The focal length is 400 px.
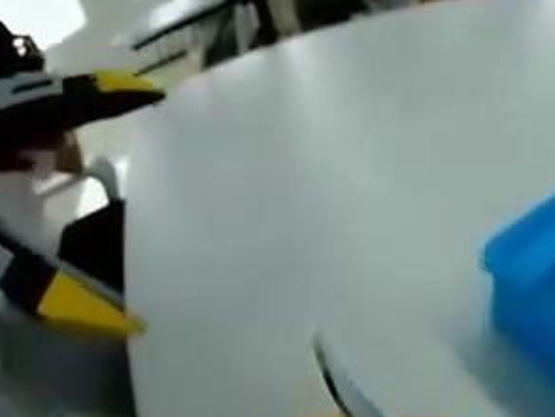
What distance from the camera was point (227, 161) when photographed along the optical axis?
41.3cm

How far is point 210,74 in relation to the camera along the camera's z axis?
0.686 meters

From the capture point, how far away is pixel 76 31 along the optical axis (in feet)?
11.551

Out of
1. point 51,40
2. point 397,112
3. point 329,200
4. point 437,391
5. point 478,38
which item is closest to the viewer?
point 437,391

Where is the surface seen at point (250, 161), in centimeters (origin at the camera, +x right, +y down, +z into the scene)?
(-2.8, -4.6, 39.7)

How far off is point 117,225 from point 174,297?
1.784 ft

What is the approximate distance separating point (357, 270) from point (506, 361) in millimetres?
110

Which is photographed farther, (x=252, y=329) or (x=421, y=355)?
(x=252, y=329)

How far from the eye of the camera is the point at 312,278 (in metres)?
0.258

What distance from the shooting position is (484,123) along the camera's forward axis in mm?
333

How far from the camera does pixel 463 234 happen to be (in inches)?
9.56

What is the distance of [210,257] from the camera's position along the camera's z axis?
30.5 cm

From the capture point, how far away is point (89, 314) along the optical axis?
14.8 cm

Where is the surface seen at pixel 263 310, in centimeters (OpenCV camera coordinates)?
(-1.0, 6.4, 25.0)

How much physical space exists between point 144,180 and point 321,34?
1.448 ft

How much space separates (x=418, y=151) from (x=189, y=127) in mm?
310

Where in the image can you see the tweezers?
(352,404)

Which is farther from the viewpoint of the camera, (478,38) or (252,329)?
(478,38)
